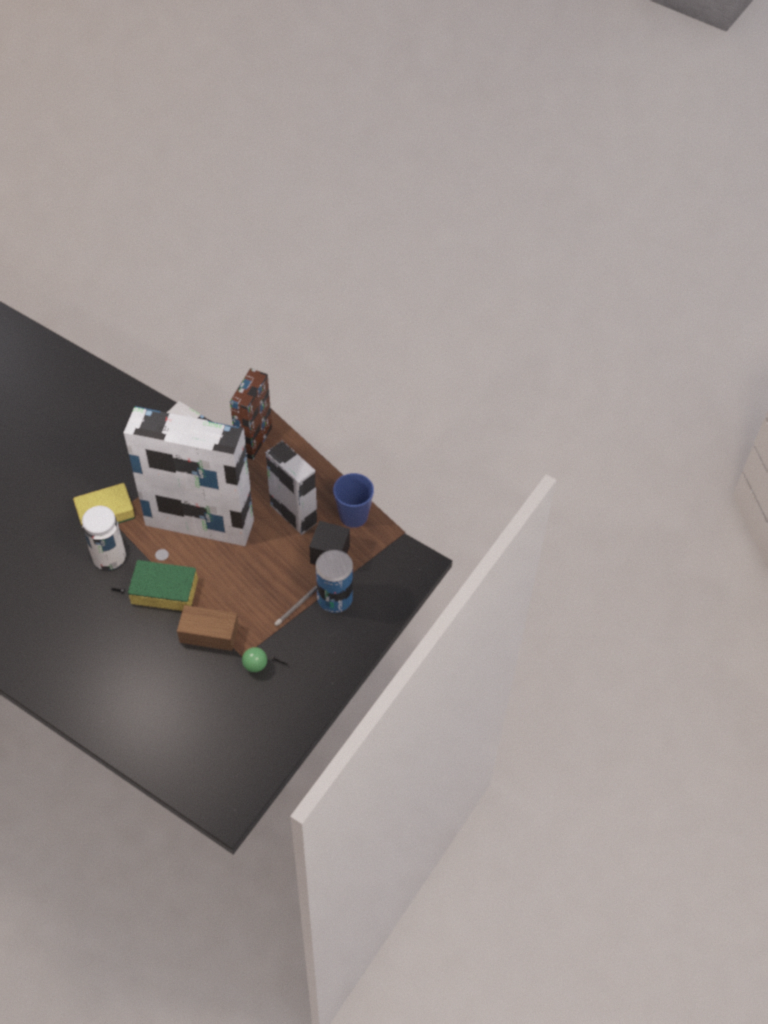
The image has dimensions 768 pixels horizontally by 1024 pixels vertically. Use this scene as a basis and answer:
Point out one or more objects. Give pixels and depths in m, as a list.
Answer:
- sponge (162, 585): 2.510 m
- box (252, 410): 2.610 m

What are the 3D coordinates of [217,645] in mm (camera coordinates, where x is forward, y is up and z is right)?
(2474, -242, -302)

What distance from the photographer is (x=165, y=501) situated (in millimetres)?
2539

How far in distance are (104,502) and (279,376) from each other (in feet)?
4.770

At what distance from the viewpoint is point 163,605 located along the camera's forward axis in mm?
2519

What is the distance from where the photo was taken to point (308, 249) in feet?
14.054

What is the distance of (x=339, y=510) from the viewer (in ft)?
8.532

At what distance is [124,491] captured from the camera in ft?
8.626

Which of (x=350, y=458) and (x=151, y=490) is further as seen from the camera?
(x=350, y=458)

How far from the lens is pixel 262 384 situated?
8.573 ft

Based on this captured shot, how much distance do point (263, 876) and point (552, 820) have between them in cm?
69.8

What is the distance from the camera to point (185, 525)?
259.4 centimetres

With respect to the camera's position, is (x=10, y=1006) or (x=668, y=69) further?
(x=668, y=69)

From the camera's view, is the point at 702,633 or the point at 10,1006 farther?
the point at 702,633

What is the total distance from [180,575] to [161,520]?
136 mm

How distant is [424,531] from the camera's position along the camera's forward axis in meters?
3.710

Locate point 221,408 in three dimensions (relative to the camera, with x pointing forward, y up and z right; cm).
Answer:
(393.0, 29.8, -46.8)

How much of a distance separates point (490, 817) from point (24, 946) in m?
1.110
